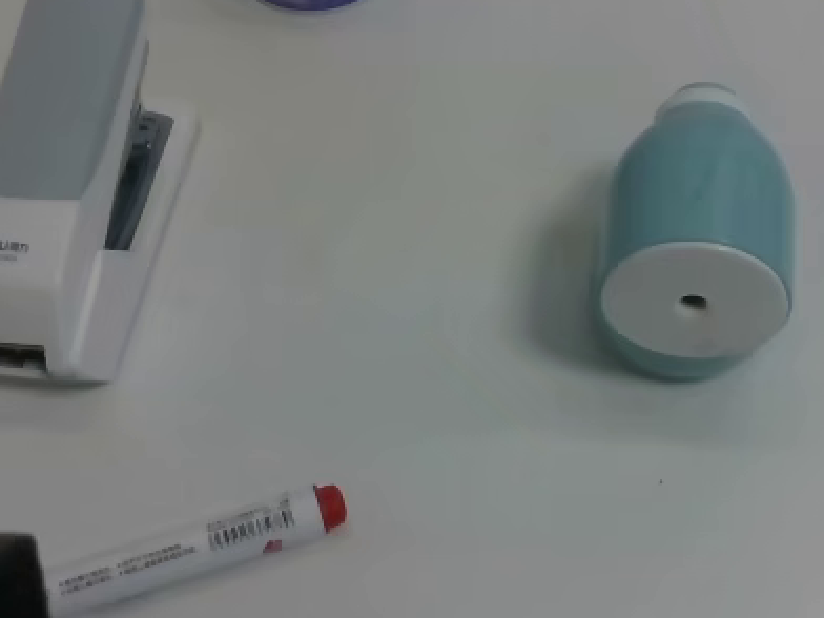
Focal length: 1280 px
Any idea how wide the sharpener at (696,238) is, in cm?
I'd say 5.8 centimetres.

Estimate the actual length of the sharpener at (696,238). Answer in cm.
It's about 10.0 centimetres long.

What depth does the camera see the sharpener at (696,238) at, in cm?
Its depth is about 37.1 centimetres.

